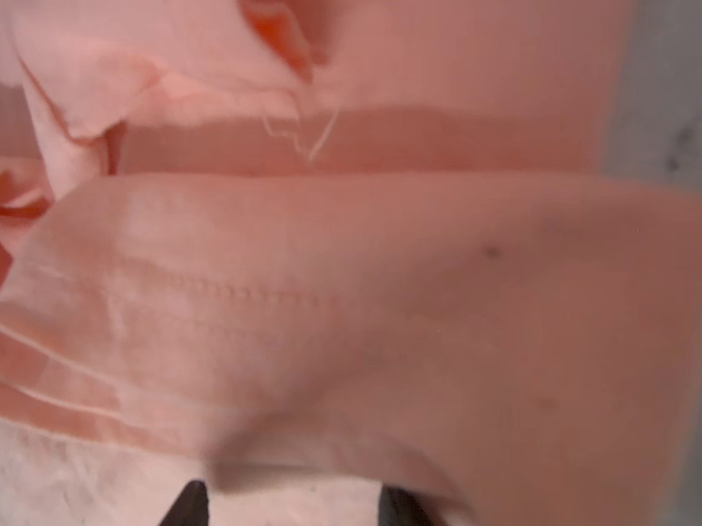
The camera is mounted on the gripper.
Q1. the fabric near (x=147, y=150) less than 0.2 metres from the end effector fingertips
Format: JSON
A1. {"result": true}

